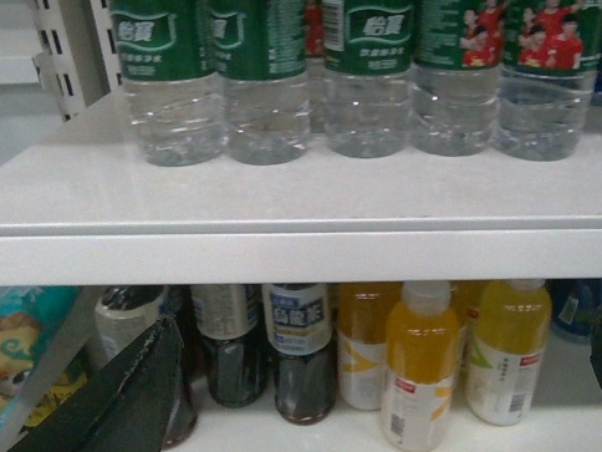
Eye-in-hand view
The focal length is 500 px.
the spot at (280, 55) distance from lens = 32.1 centimeters.
excess range of the spot at (299, 113) relative to the spot at (238, 263) = 6.0 centimeters.
the spot at (197, 438) depth estimate = 51.3 centimeters.
Euclidean the spot at (280, 55)–the spot at (299, 113) = 4.4 centimeters.
the spot at (348, 121) camera distance = 35.6 centimeters.
the spot at (226, 74) depth = 33.3 centimeters.
sensor-to-spot at (27, 130) distance = 64.3 centimeters.
